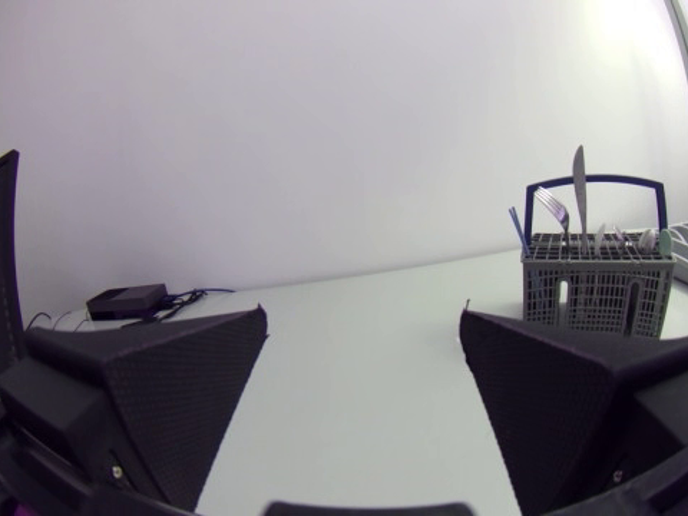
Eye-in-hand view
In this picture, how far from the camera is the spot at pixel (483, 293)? around 57.4 centimetres
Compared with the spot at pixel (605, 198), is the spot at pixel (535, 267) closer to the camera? yes
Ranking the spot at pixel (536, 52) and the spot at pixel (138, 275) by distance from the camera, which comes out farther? the spot at pixel (138, 275)
